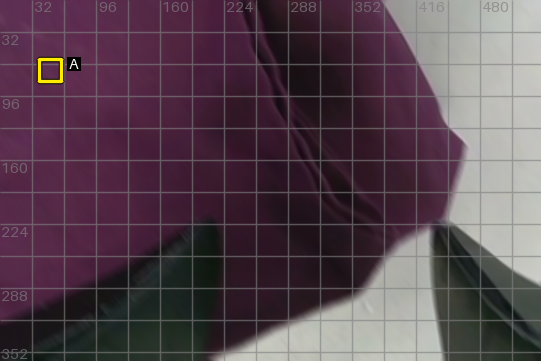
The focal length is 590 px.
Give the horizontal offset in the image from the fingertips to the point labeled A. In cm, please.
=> 8.4 to the left
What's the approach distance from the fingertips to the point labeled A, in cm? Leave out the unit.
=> 5.1
